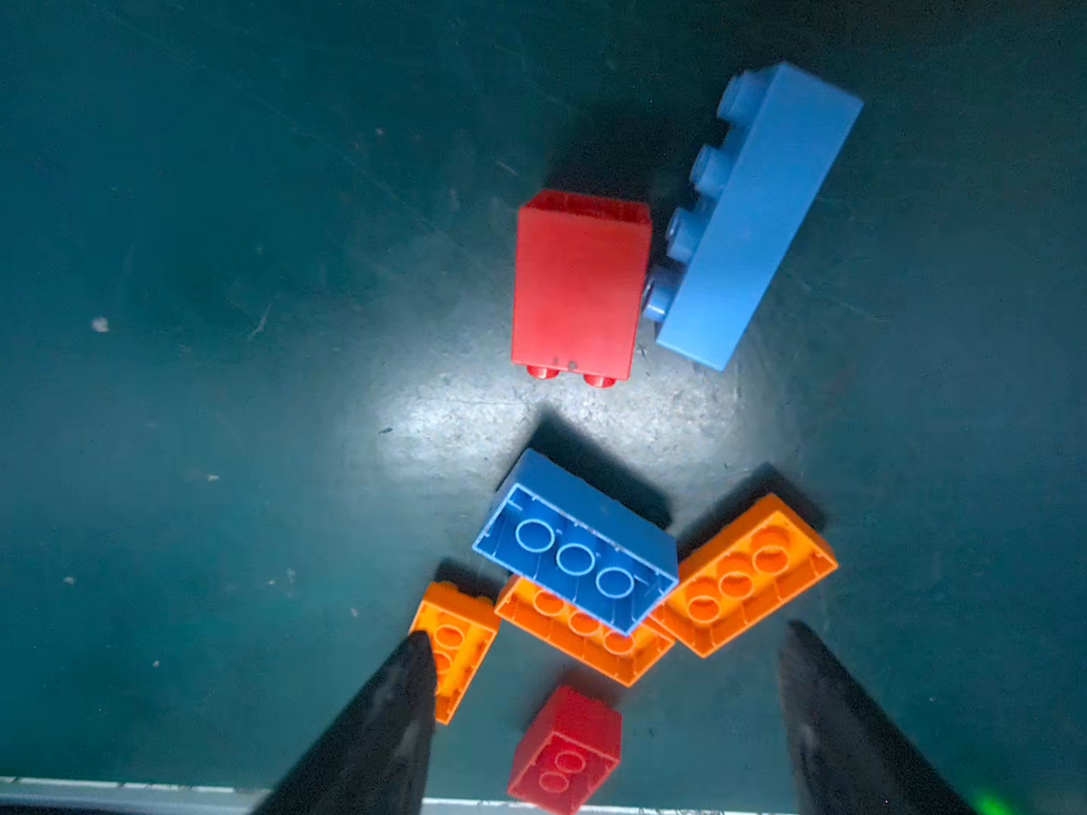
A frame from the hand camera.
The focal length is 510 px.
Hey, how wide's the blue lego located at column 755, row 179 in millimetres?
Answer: 24 millimetres
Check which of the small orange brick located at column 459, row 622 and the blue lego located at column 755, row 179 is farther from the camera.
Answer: The small orange brick
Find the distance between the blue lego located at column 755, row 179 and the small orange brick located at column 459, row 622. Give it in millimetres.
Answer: 180 millimetres
